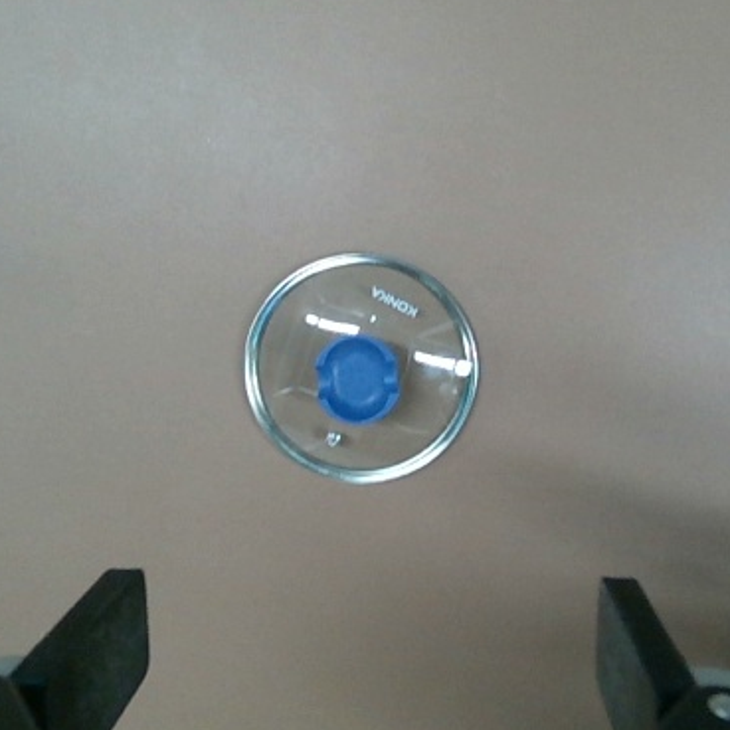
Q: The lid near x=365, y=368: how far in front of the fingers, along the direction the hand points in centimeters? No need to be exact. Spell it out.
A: Thirty-six centimetres
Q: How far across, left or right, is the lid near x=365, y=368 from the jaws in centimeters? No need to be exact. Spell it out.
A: Three centimetres to the left
